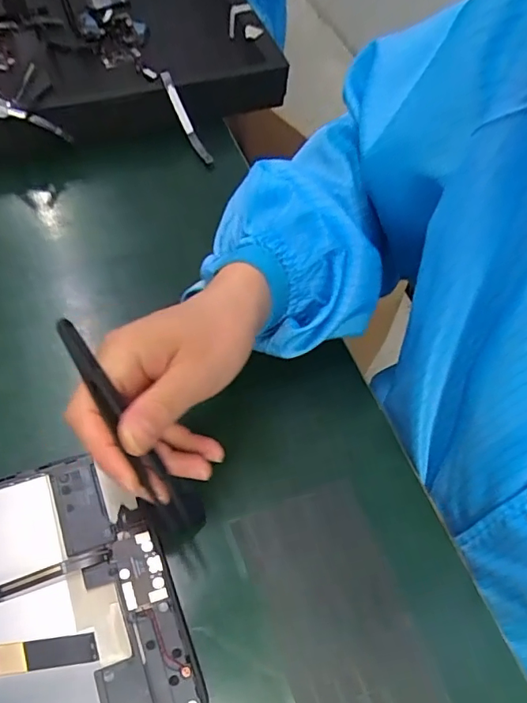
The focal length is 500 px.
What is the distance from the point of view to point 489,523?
0.266 m

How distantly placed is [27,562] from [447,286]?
0.260 metres

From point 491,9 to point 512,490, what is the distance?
0.221 m

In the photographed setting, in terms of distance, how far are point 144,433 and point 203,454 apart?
6.3 centimetres

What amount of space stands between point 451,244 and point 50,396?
0.256 meters

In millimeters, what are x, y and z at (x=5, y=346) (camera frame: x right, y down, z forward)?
(-185, 0, 352)

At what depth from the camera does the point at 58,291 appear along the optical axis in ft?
1.236

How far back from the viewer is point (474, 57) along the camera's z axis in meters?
0.277

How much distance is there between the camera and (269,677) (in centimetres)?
24.3

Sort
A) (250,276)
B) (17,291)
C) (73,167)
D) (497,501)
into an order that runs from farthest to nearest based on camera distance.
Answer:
(73,167) > (17,291) > (250,276) > (497,501)

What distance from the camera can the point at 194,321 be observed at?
0.266 metres

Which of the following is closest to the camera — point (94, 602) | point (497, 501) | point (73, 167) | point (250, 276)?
point (94, 602)

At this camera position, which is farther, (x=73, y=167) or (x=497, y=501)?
(x=73, y=167)

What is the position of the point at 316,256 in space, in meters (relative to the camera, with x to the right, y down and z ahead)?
(0.029, -0.051, 0.317)

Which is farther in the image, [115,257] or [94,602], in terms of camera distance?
[115,257]

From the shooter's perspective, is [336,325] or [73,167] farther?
[73,167]

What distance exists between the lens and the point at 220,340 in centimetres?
26.2

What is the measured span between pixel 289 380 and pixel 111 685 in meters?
0.209

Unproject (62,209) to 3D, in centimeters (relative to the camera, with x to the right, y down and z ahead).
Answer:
(-16.8, -11.0, 43.0)

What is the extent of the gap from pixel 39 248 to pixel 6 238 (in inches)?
1.13

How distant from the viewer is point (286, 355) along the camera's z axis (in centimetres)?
33.2

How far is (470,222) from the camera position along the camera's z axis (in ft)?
0.872

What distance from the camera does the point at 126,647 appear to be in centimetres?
22.1
